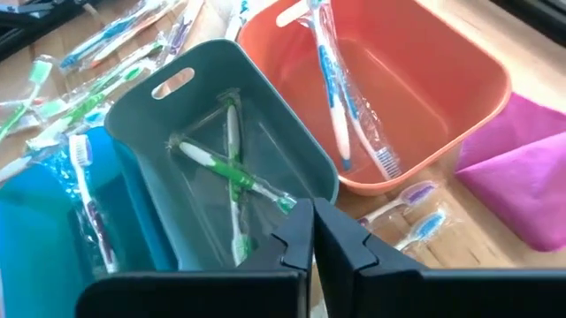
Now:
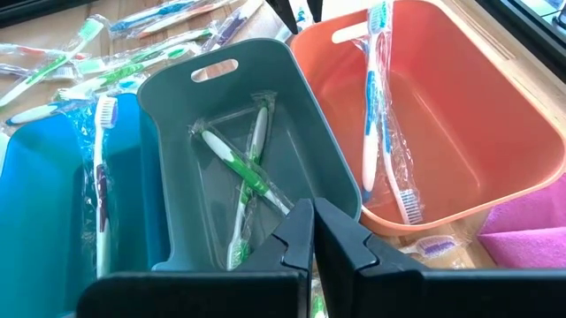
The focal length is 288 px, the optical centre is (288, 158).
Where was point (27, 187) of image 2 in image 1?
[26, 241]
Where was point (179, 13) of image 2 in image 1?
[125, 32]
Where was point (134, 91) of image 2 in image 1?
[102, 123]
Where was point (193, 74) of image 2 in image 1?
[153, 92]
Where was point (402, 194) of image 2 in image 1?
[378, 154]
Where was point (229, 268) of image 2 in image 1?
[237, 263]
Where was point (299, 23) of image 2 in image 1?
[243, 14]
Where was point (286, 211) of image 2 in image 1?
[275, 198]
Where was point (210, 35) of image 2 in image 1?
[161, 47]
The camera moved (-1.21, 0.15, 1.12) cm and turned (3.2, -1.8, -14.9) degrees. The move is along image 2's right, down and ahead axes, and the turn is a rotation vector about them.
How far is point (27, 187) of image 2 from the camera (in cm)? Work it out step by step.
Same point in image 1: (26, 241)
Lens distortion: small
Corrected for the turn = (26, 241) rotated by (-3.2, 1.8, 14.9) degrees = (25, 188)
Disparity in x = 25 - 27 = -2 px, too small to triangulate
Estimated depth ~ 26.3 cm
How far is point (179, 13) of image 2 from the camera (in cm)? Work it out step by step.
Same point in image 1: (125, 32)
Lens distortion: small
Corrected for the turn = (125, 32) rotated by (-3.2, 1.8, 14.9) degrees = (175, 18)
Disparity in y = 18 - 13 = 5 px, too small to triangulate
Estimated depth ~ 42.6 cm
